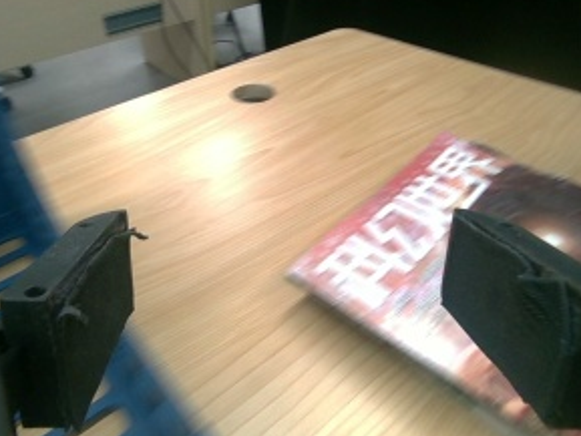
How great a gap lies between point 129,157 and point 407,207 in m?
0.25

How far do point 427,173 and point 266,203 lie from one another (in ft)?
0.39

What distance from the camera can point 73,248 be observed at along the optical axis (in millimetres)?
74

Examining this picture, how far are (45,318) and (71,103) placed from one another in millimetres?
1966

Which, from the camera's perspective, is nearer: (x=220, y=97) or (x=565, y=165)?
(x=565, y=165)

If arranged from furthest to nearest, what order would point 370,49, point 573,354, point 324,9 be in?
1. point 324,9
2. point 370,49
3. point 573,354

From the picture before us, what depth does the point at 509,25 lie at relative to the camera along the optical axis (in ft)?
4.12

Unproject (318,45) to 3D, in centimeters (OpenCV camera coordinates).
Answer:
(3.7, -24.0, 60.7)

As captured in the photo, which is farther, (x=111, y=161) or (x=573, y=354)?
(x=111, y=161)

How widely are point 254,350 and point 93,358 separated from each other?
17.9 centimetres

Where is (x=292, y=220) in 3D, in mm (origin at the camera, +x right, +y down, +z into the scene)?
(0, 1, 329)

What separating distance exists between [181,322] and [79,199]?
0.518 ft

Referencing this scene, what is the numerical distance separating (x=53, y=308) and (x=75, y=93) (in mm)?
2057

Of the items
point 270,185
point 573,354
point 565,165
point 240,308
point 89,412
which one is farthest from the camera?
point 565,165

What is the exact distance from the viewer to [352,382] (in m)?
0.23

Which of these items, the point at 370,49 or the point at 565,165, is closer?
the point at 565,165

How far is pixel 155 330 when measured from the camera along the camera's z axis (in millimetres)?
251

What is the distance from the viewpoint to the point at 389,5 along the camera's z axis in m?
1.54

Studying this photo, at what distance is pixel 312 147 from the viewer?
0.41 m

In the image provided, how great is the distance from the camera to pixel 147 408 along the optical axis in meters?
0.21

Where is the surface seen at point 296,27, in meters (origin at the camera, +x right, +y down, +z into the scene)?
(0.017, -0.660, 1.498)

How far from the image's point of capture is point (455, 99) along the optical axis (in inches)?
19.06

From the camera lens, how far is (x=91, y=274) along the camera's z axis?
7.1 cm
